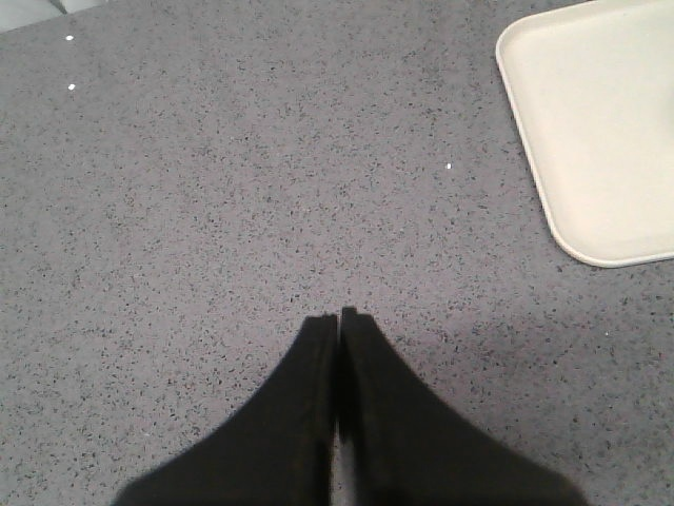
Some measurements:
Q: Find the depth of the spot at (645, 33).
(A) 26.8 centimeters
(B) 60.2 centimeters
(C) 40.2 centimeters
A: C
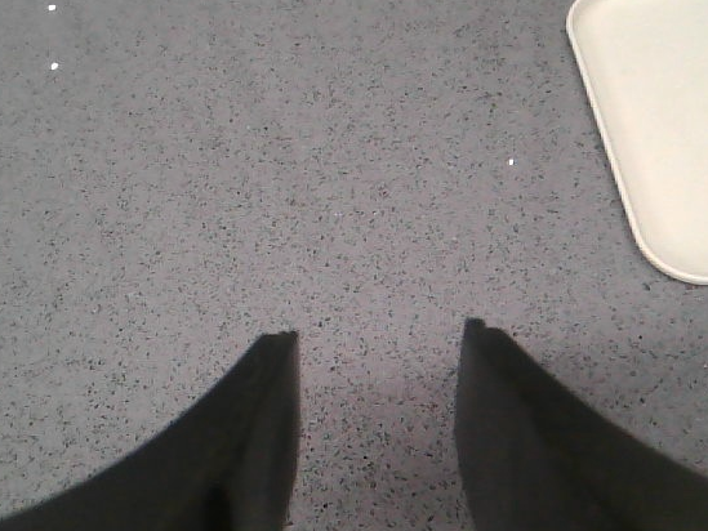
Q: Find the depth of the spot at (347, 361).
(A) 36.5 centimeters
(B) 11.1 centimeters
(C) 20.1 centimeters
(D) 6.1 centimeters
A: A
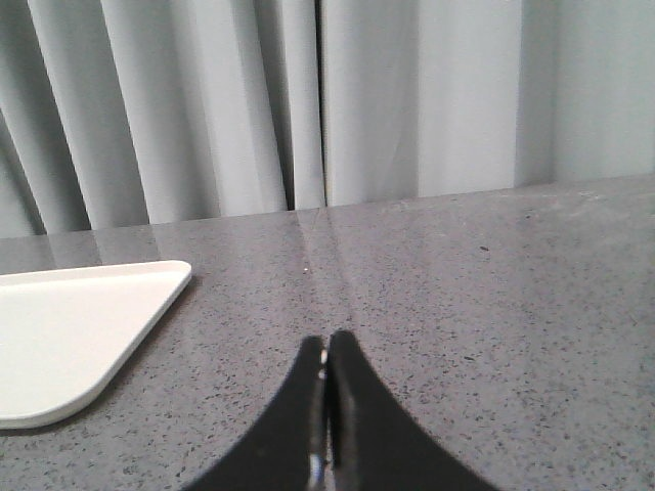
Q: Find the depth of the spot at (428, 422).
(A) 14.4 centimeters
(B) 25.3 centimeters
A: B
